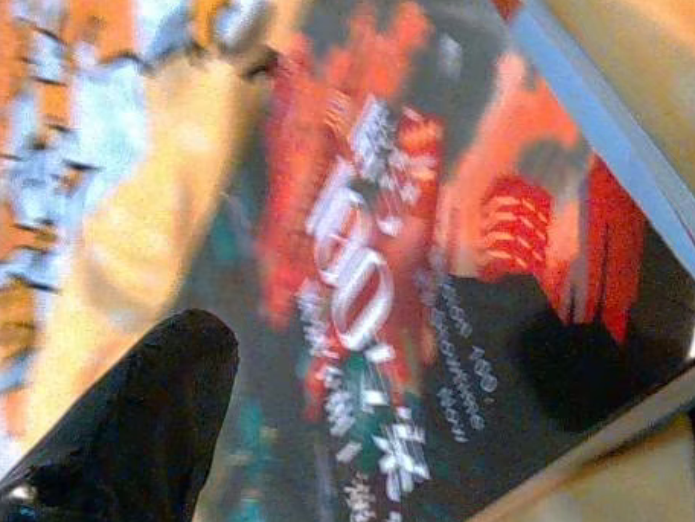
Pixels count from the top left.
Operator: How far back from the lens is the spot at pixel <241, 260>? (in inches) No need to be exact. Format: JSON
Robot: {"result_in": 8}
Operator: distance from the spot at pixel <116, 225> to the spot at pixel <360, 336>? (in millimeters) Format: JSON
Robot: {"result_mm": 139}
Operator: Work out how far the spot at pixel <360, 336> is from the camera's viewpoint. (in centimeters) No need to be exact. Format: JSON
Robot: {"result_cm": 14}
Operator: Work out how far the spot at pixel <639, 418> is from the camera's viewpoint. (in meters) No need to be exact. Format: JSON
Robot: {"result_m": 0.08}
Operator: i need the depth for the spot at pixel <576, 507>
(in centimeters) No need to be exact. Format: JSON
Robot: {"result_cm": 10}
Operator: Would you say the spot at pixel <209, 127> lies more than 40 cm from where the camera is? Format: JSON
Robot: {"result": false}
